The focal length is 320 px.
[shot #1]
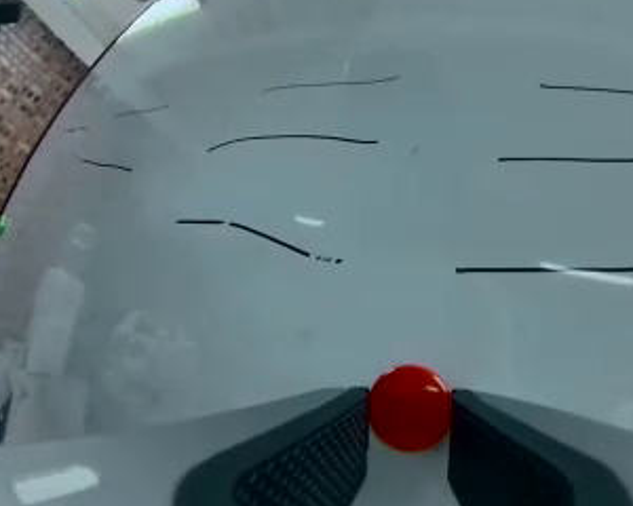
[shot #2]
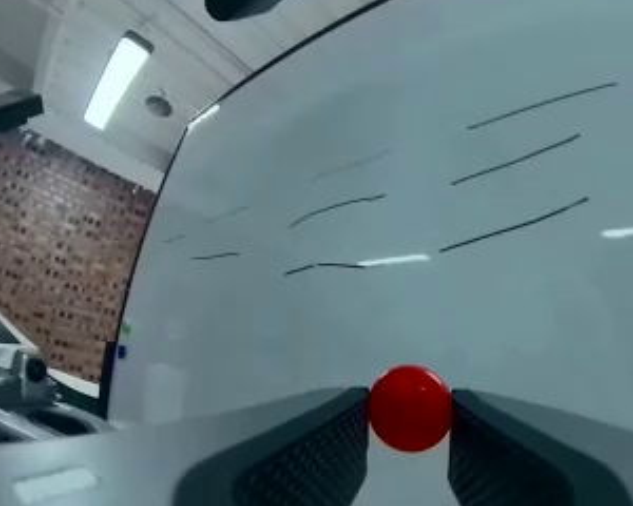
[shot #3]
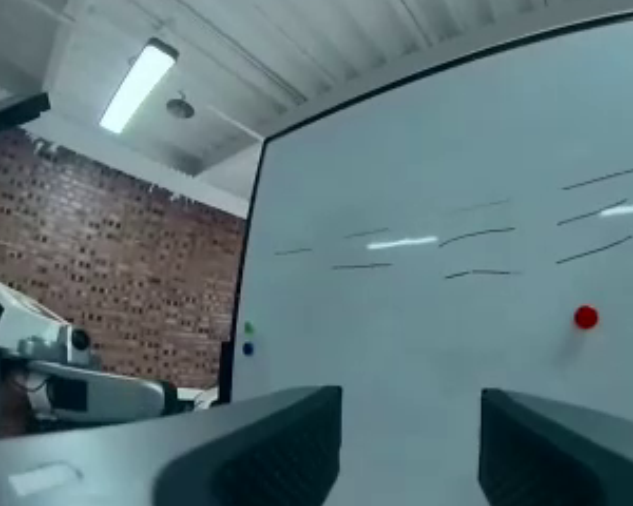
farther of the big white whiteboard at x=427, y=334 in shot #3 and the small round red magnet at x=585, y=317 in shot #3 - The big white whiteboard
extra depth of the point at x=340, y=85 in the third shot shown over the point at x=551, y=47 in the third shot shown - 170.7 centimetres
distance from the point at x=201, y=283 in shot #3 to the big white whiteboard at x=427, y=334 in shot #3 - 292.9 centimetres
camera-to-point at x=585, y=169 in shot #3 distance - 31.8 centimetres
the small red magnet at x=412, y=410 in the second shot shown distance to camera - 9.6 centimetres
